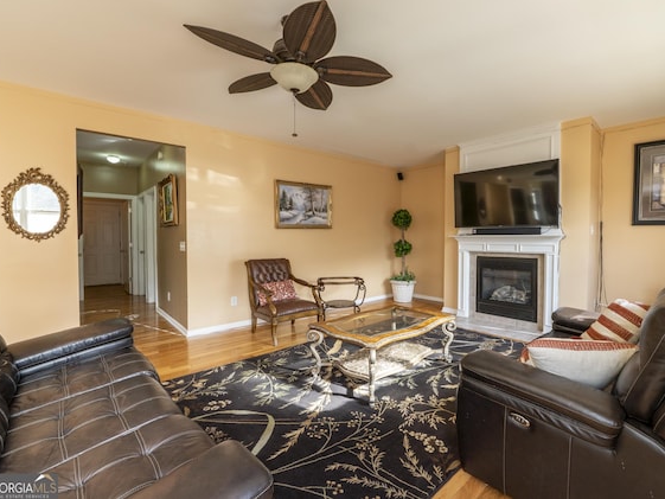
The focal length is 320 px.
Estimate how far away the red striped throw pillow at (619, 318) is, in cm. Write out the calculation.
Opposite edges: (581, 337), (648, 306)
Physical span ≈ 39.8 cm
Span in pixels = √((648 − 581)² + (337 − 306)²) = 74 px
Depth = focal length × physical span / span in pixels = 320 × 39.8 / 74 = 172.1 cm
